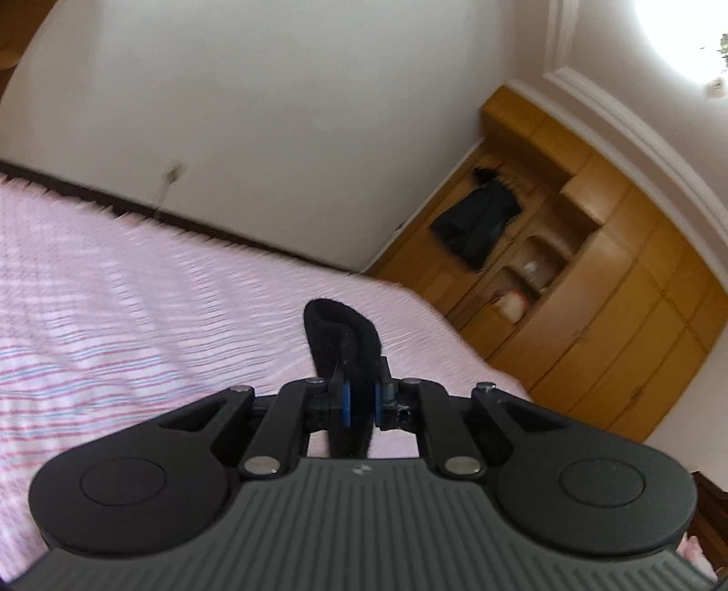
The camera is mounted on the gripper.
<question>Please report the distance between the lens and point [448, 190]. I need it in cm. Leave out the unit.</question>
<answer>385.6</answer>
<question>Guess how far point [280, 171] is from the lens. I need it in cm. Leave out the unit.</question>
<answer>208.5</answer>
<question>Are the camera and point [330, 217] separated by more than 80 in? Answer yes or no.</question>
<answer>Yes.</answer>
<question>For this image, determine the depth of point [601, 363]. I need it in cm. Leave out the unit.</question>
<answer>231.0</answer>
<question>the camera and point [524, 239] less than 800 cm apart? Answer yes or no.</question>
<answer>Yes.</answer>
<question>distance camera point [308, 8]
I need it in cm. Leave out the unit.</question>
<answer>121.2</answer>
